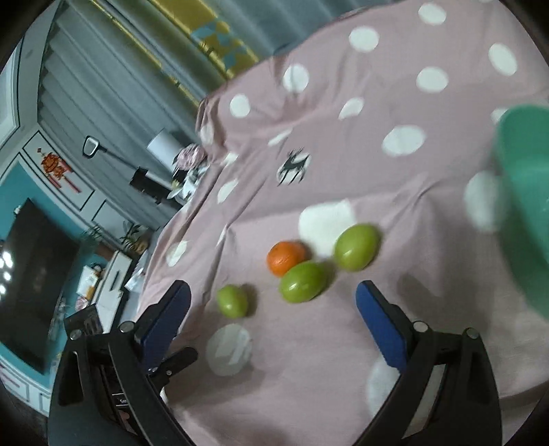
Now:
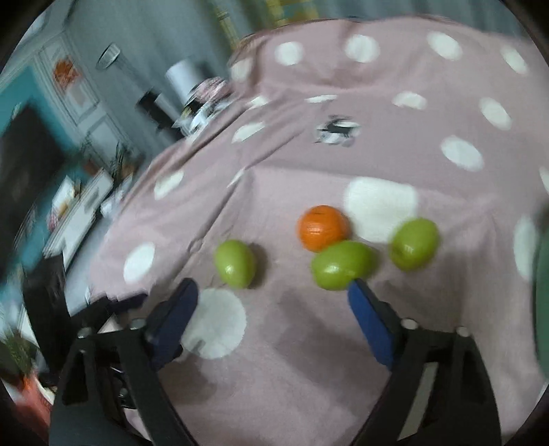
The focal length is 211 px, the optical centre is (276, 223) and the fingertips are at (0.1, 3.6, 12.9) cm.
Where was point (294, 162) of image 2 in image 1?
[261, 210]
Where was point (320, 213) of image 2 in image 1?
[278, 248]
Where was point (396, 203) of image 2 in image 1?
[336, 218]
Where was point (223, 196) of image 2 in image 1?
[215, 254]
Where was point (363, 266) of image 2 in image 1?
[314, 278]
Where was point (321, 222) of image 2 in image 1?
[280, 254]
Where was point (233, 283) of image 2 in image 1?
[233, 315]
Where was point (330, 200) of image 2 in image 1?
[290, 234]
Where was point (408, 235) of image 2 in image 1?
[346, 242]
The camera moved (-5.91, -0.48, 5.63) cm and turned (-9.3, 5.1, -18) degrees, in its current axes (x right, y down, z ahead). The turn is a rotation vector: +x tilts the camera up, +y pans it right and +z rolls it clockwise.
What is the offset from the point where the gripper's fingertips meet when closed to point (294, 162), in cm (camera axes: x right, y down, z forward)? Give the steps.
In image 1: (261, 210)
Lens distortion: small
Without the rotation = (261, 210) rotated by (9.3, -5.1, 18) degrees = (252, 168)
Shift in x = 252 - 294 = -42 px
Pixels from centre = 252 - 276 = -24 px
Depth = (focal length * move right - pixels from centre * move ahead) / shift = (211 * (-5.91) - (-24) * 5.63) / (-42) = (-1247.01 - (-135.12)) / (-42) = -1111.89 / (-42) = 26.5 cm
Right of the camera: about 2.4 cm
Down from the camera: about -8.0 cm
Offset = (right, down, depth) - fingertips = (2.4, -8.0, 26.5) - (0.1, 3.6, 12.9) = (2.3, -11.6, 13.6) cm
Between the fingers? no
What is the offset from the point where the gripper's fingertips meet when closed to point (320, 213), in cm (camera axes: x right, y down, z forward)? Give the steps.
In image 1: (278, 248)
Lens distortion: small
Without the rotation = (278, 248) rotated by (9.3, -5.1, 18) degrees = (257, 211)
Shift in x = 257 - 320 = -63 px
Pixels from centre = 257 - 276 = -19 px
Depth = (focal length * move right - pixels from centre * move ahead) / shift = (211 * (-5.91) - (-19) * 5.63) / (-63) = (-1247.01 - (-106.97)) / (-63) = -1140.04 / (-63) = 18.1 cm
Right of the camera = (x - centre x) * depth / focal length = (320 - 276) * 18.1 / 211 = 3.8 cm
Down from the camera = (y - centre y) * depth / focal length = (213 - 223) * 18.1 / 211 = -0.9 cm
Offset = (right, down, depth) - fingertips = (3.8, -0.9, 18.1) - (0.1, 3.6, 12.9) = (3.7, -4.5, 5.2) cm
Between the fingers? no
